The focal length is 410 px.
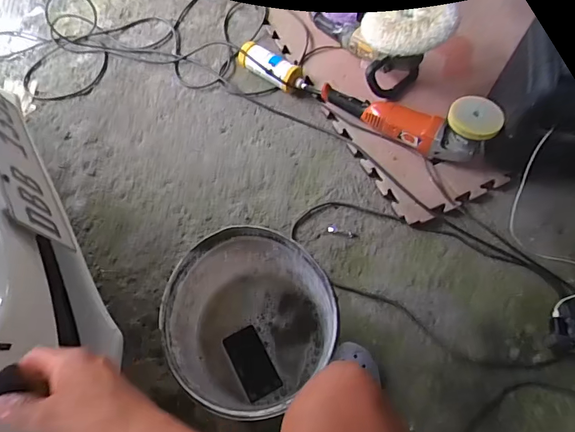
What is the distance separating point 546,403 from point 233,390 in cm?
62.7

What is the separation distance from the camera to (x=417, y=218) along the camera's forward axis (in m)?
1.050

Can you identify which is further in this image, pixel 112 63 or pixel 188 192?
pixel 112 63

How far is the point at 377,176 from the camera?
3.667 ft

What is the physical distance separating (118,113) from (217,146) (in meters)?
0.347

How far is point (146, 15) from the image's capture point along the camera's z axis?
150.5 cm

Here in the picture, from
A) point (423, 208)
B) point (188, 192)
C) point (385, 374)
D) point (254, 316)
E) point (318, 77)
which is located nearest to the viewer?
point (254, 316)

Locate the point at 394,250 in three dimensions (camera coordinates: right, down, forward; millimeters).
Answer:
(275, 87, 1046)

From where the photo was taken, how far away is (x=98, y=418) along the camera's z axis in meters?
0.303

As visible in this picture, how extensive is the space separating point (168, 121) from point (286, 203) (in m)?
0.472

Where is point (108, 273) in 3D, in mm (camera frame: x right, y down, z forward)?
(-461, 148, 1052)

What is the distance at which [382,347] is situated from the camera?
0.964 metres

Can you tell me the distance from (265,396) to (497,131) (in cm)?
77.7

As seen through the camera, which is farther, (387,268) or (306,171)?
(306,171)

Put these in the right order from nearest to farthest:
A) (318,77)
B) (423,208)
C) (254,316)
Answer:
(254,316)
(423,208)
(318,77)

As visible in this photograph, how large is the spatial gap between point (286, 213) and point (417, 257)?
358 mm

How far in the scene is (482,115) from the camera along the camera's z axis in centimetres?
95.7

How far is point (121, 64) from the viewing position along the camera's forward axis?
4.545 feet

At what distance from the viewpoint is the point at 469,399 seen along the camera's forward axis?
2.926 feet

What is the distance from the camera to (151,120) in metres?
1.266

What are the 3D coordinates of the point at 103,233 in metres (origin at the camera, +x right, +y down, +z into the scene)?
(-0.500, 0.046, 1.105)

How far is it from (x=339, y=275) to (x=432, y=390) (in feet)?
1.082

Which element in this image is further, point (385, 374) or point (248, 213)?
point (248, 213)
